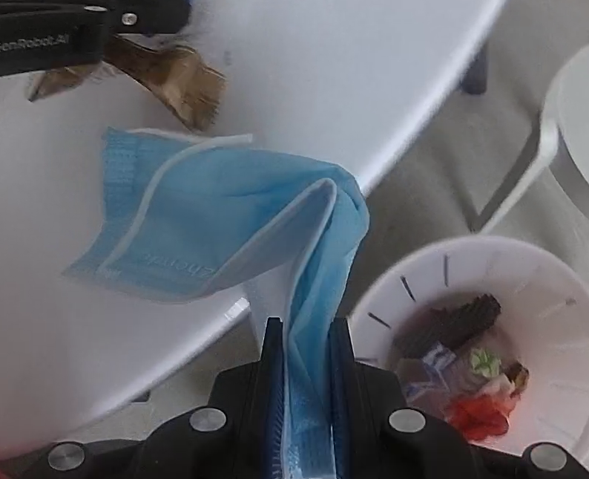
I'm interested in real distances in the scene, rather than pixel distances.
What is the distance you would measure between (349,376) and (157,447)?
4.3 cm

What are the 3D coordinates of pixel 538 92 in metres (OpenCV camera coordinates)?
(0.569, -0.339, 0.923)

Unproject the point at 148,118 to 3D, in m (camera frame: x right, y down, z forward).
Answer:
(-0.078, -0.064, 0.229)

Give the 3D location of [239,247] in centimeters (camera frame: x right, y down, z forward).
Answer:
(-1.6, 0.2, 13.2)

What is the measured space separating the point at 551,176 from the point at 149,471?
997 millimetres

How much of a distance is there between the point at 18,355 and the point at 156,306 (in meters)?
0.102

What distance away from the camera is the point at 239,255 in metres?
0.130

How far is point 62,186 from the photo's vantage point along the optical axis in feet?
0.777

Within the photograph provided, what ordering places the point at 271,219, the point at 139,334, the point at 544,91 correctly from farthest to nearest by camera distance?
the point at 544,91
the point at 139,334
the point at 271,219

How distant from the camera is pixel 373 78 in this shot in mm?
198

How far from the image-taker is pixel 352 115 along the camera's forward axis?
0.644 feet

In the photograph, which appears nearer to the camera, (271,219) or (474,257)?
(271,219)

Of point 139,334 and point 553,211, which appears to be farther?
point 553,211

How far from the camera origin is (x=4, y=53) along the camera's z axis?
4.24 inches

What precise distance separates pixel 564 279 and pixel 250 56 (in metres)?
0.327

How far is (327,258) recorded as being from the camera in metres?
0.115

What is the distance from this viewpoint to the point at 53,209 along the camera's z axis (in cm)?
23.5

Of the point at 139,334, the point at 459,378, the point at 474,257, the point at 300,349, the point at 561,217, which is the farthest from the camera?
the point at 561,217

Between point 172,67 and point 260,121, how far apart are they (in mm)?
48

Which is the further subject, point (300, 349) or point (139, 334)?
point (139, 334)

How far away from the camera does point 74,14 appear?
4.62 inches

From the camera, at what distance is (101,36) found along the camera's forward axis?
12.9 centimetres

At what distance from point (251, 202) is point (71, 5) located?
9.0 cm
